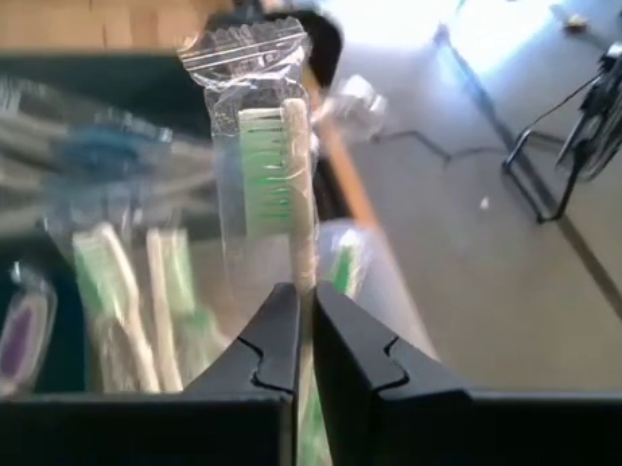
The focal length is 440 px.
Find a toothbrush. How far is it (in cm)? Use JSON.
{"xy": [104, 268], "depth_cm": 14.7}
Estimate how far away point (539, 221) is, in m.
1.517
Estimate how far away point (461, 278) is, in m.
1.328
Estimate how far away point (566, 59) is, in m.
2.170
